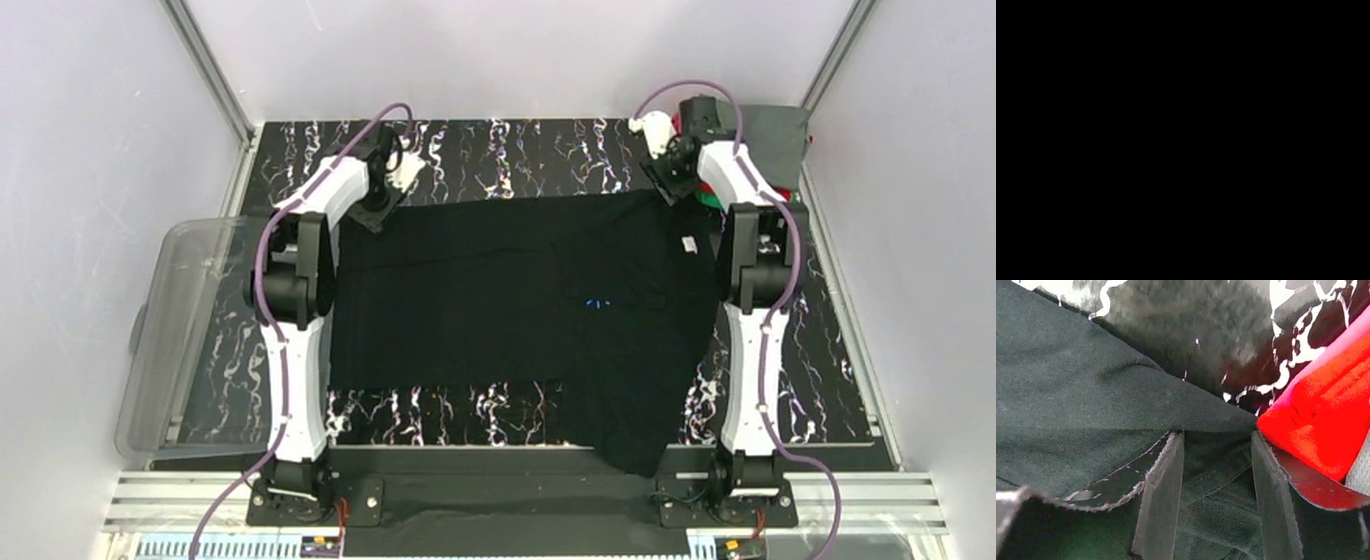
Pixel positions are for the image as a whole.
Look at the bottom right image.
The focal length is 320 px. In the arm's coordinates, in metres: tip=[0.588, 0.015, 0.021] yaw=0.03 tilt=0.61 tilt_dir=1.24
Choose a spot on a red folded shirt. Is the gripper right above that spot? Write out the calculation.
Red folded shirt: pixel (1349, 397)
Going straight down, the gripper lands at: (1216, 433)
Offset right in the picture: about 0.041 m
Offset up in the picture: about 0.026 m
Picture right, in the arm's axes = (cos(yaw), sin(yaw)) = (cos(0.03), sin(0.03)) = (1.000, 0.030)
Picture up, in the arm's axes = (-sin(yaw), cos(yaw)) = (-0.030, 1.000)
Move = offset right * picture right + offset up * picture up = 0.041 * (1.000, 0.030) + 0.026 * (-0.030, 1.000) = (0.040, 0.027) m
New position = tip + move = (0.588, 0.015) + (0.040, 0.027) = (0.628, 0.042) m
Length of the move = sqrt(0.040^2 + 0.027^2) = 0.048 m
Lined up (within 0.02 m)? 0.048 >= 0.02, so no
